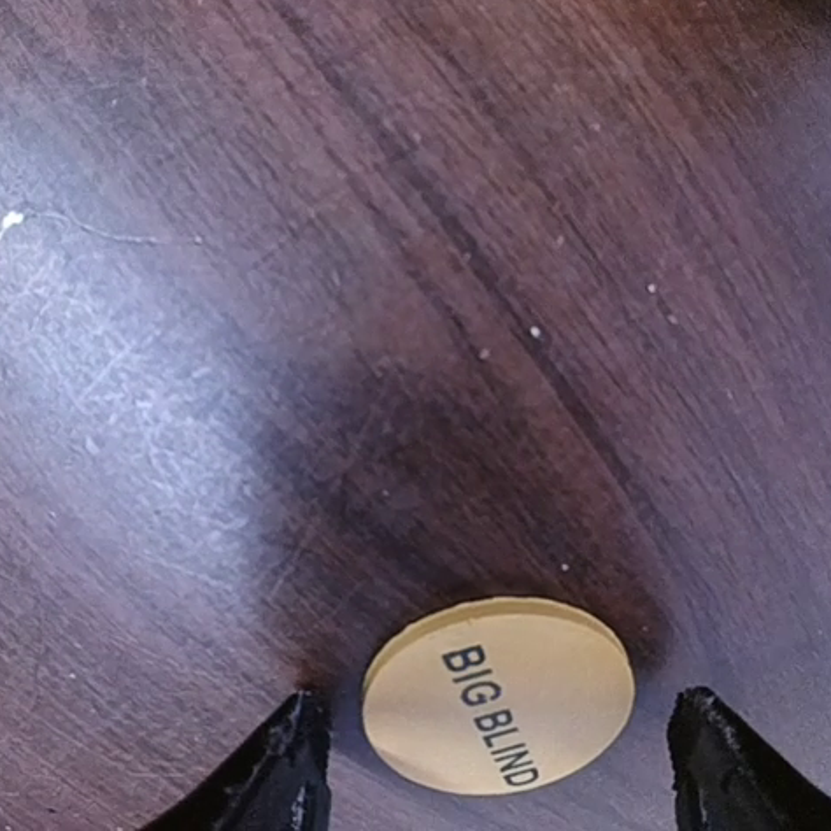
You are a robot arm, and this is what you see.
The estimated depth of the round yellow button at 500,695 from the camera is 9 centimeters.
